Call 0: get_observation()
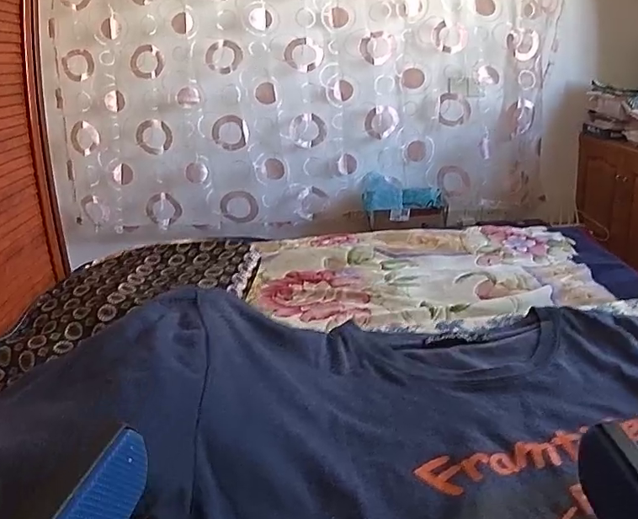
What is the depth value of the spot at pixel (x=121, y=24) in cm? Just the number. 185.6
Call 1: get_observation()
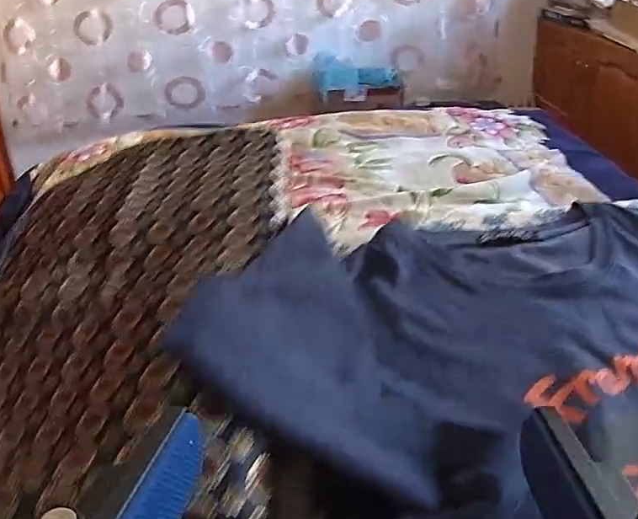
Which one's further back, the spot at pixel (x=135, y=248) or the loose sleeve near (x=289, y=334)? spot at pixel (x=135, y=248)
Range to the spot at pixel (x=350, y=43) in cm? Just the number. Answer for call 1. 196.1
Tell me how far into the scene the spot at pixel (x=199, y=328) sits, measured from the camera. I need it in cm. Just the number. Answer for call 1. 19.9
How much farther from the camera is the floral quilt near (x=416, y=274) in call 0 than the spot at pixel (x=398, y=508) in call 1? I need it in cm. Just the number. 106.3
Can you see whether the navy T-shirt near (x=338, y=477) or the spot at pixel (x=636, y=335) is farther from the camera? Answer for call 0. spot at pixel (x=636, y=335)
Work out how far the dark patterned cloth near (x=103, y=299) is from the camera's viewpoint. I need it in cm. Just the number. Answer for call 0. 37.5
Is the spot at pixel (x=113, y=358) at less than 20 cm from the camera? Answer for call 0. nope
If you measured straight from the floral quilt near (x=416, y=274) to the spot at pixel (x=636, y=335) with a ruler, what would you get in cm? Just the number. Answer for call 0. 85.7
